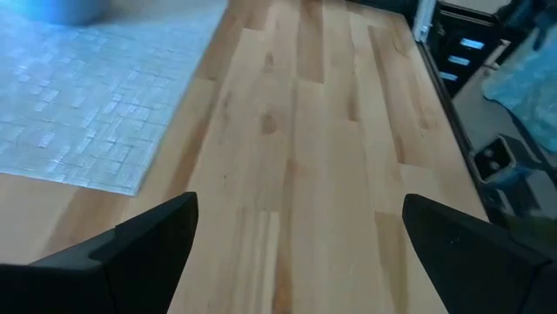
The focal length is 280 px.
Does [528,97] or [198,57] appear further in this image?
[528,97]

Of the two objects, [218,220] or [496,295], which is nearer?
[496,295]

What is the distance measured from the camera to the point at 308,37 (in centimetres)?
47.0

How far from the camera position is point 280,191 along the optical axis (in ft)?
0.908

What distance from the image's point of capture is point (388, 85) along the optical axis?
431mm

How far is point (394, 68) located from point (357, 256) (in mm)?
343

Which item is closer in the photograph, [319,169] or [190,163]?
[190,163]

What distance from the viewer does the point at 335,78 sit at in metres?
0.414

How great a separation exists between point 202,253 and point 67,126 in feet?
0.618

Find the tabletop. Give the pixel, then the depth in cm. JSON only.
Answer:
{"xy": [321, 157], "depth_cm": 31.5}

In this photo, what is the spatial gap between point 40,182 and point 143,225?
0.755ft

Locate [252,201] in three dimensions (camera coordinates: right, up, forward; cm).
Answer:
(-2.6, -3.9, 26.4)

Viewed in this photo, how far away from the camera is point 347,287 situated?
0.762ft

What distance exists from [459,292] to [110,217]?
9.57 inches

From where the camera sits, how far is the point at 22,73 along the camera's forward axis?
0.303m

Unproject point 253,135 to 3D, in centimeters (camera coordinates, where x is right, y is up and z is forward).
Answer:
(-3.0, 2.7, 31.4)

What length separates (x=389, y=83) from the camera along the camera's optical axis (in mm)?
435

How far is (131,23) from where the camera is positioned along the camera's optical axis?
39.8 centimetres
